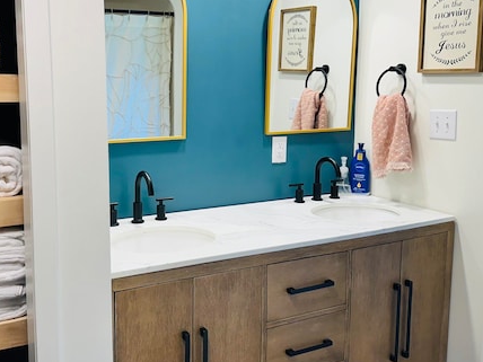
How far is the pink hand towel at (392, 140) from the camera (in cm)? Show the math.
Endpoints: (388, 94), (392, 172)
True size ≈ 36.2 cm
Apparent size = √((392 - 388)² + (172 - 94)²) = 78 px
Focal length ≈ 490 px
Depth = focal length × true size / apparent size = 490 × 36.2 / 78 = 227.4 cm
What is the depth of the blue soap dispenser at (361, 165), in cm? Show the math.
Endpoints: (360, 142), (360, 193)
True size ≈ 25.8 cm
Apparent size = 193 - 142 = 51 px
Depth = focal length × true size / apparent size = 490 × 25.8 / 51 = 247.9 cm
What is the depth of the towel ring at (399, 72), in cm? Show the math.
Endpoints: (401, 63), (401, 95)
True size ≈ 15.0 cm
Apparent size = 95 - 63 = 32 px
Depth = focal length × true size / apparent size = 490 × 15.0 / 32 = 229.7 cm
